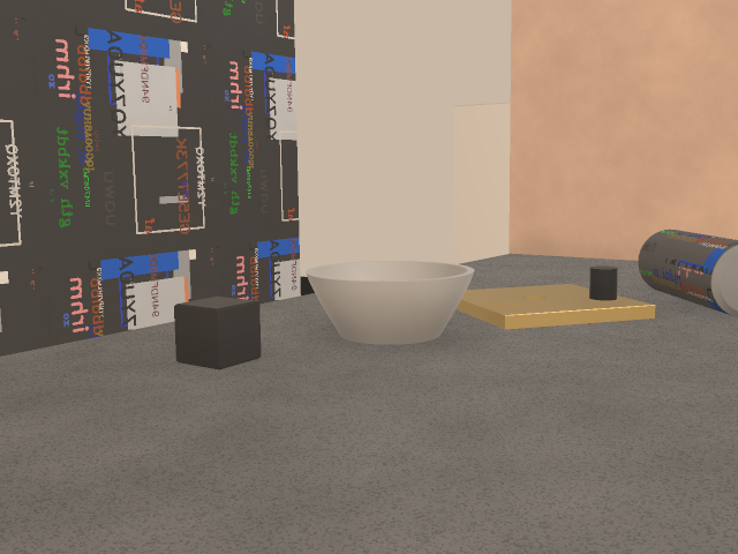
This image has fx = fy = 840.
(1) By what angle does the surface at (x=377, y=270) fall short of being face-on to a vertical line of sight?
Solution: 67°
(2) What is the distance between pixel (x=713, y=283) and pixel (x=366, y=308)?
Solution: 0.254 m
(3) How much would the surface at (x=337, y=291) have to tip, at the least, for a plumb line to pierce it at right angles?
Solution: 66°
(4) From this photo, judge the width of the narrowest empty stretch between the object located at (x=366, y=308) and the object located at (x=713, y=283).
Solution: 0.173 m
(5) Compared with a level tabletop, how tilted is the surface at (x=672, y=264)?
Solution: 80°
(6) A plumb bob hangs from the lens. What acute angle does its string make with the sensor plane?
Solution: 8°
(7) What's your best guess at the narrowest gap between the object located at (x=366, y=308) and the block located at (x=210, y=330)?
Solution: 0.047 m
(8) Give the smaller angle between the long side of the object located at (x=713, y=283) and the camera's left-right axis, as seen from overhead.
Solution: 85°
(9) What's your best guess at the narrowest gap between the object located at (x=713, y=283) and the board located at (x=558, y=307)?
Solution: 0.038 m
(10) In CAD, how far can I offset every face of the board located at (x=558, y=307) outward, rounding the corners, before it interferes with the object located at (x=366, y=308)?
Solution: 0.033 m
